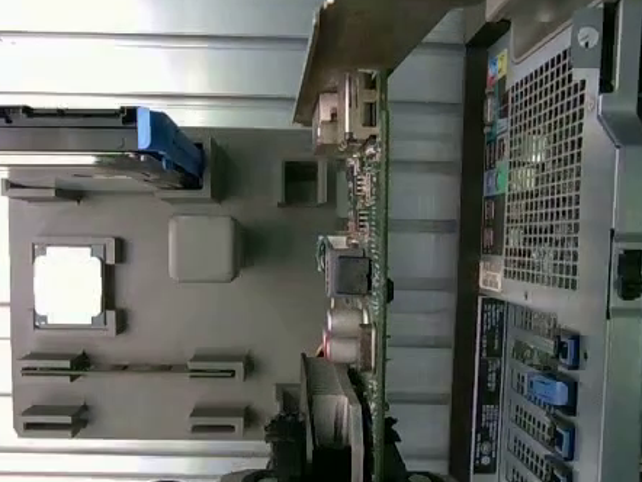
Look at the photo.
the surface at (435, 190)–the surface at (38, 193) distance:
25.1 centimetres
the surface at (459, 439) camera distance:
37.9 centimetres
the surface at (629, 471) camera range:
22.7 centimetres
sensor-to-surface at (288, 272) distance:
38.3 centimetres
depth order the surface at (632, 154) vs the surface at (38, 193) - farther:
the surface at (38, 193)
the surface at (435, 190) vs the surface at (626, 176) closest:
the surface at (626, 176)
